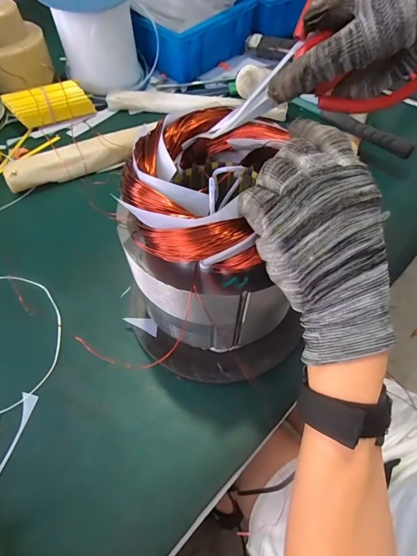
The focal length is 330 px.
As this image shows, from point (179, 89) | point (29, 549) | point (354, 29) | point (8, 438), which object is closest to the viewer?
point (354, 29)

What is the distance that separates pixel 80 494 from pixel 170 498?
80mm

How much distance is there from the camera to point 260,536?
430 mm

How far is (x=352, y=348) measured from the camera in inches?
7.96

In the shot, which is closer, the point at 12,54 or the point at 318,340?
the point at 318,340

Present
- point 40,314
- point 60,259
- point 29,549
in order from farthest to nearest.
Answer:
point 60,259
point 40,314
point 29,549

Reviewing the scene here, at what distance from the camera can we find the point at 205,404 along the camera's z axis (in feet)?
1.06

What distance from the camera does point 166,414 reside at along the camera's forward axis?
0.33 metres

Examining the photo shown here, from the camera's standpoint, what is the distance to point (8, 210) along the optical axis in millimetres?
462

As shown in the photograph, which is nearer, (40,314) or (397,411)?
(40,314)

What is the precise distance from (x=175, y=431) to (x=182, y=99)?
507 millimetres

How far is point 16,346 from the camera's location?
0.36m

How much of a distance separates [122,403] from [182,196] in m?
0.22

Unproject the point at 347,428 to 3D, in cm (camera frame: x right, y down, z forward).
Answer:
(8.3, 9.0, 19.5)

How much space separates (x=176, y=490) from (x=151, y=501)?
0.02 metres

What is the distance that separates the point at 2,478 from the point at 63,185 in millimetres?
362

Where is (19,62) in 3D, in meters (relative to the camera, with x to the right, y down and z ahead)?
(-0.289, -0.330, 0.529)

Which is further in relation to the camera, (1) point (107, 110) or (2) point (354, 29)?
(1) point (107, 110)

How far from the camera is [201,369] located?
33.2cm

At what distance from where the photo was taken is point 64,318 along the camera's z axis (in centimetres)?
37.5

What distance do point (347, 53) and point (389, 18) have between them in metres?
0.02

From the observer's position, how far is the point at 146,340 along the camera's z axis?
1.138ft

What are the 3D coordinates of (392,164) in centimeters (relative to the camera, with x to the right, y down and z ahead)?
(27.4, -16.9, 49.9)
